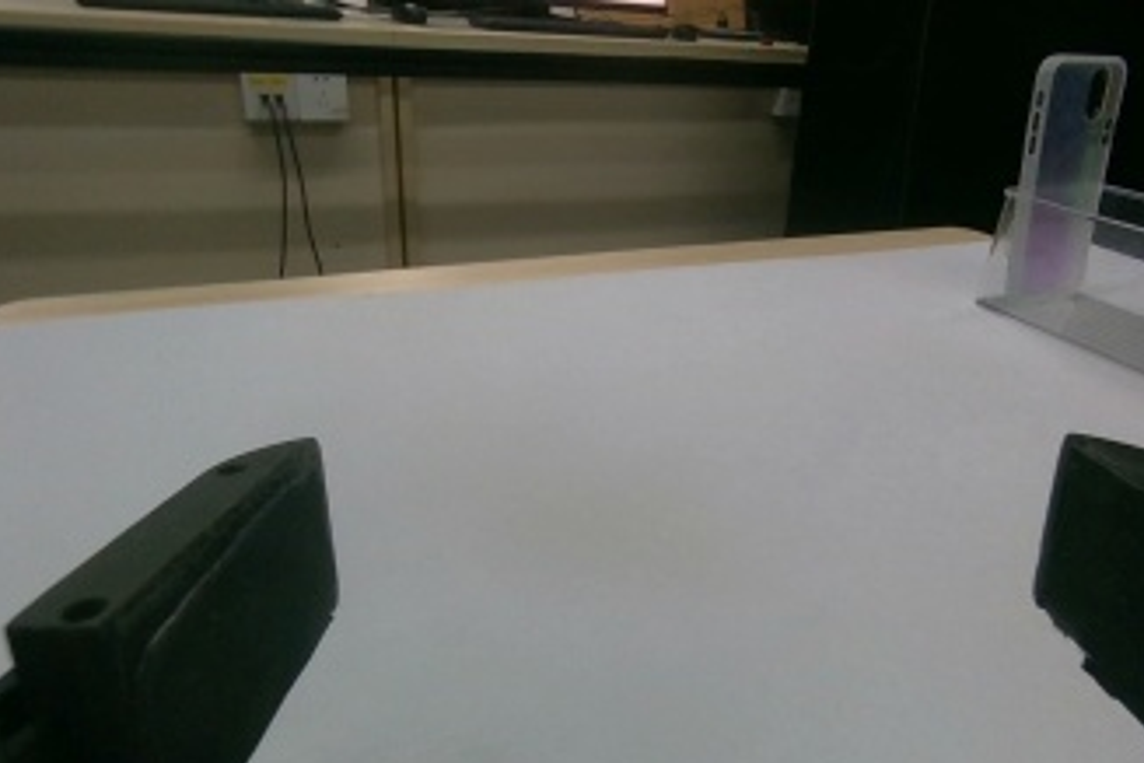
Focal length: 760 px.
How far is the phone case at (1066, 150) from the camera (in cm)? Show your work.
Physical size ≈ 13.6 cm
Edges: (1038, 290), (1085, 57)
Size in pixels = sqrt((1085 - 1038)^2 + (290 - 57)^2) = 238 px
Depth = focal length * physical size / size in pixels = 760 * 13.6 / 238 = 43.4 cm
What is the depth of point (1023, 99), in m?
1.19
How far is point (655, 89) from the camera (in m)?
1.65
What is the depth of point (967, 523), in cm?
28.2
